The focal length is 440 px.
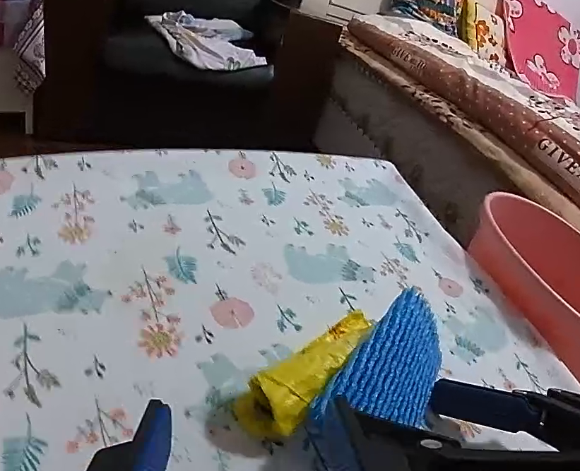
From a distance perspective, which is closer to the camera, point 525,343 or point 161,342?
point 161,342

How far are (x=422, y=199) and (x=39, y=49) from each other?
1.129 m

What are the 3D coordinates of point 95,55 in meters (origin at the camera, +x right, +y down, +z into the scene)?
(-0.556, -0.557, 1.128)

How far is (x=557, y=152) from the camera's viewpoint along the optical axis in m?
0.663

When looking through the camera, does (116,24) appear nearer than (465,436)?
No

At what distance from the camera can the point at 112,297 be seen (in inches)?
8.21

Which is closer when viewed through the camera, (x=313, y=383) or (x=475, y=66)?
(x=313, y=383)

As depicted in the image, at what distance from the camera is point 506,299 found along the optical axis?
31.2cm

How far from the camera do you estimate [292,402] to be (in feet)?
0.531

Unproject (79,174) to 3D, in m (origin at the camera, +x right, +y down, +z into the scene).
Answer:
(-0.144, -0.046, 0.275)

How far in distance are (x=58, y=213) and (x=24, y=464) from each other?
0.164 m

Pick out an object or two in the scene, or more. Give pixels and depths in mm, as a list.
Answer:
- black leather armchair (197,9): 1484 mm

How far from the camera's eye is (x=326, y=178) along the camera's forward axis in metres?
0.380

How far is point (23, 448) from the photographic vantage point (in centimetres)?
13.0

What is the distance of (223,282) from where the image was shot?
24.3 cm

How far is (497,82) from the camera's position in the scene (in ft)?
3.061

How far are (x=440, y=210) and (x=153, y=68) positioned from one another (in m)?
0.886

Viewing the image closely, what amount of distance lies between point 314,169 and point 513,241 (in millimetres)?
253
